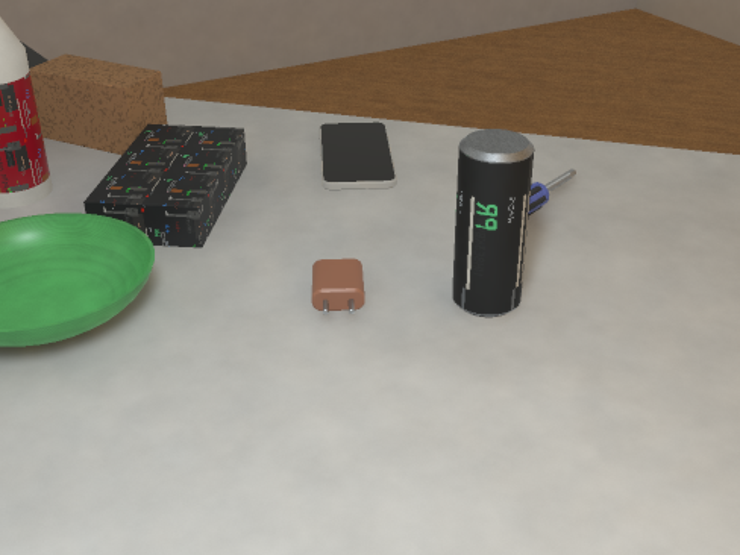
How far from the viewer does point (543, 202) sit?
85.2 cm

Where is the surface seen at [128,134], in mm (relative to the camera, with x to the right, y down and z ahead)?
(-238, -142, 948)

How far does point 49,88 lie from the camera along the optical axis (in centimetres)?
96.6

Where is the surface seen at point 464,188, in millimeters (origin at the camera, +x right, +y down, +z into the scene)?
(67, -63, 663)

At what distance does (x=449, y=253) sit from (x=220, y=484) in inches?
12.24

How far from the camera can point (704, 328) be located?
27.37 inches

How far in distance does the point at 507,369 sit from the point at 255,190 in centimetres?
34.8

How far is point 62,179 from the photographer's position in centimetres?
91.8

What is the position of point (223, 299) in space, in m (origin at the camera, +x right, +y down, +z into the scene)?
(-0.112, 0.017, 0.735)

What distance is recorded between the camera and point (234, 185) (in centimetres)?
89.9

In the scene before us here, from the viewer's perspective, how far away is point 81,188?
90.1 centimetres

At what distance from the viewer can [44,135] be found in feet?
3.29

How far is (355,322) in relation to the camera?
2.318 feet

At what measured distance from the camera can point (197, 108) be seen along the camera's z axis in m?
1.08
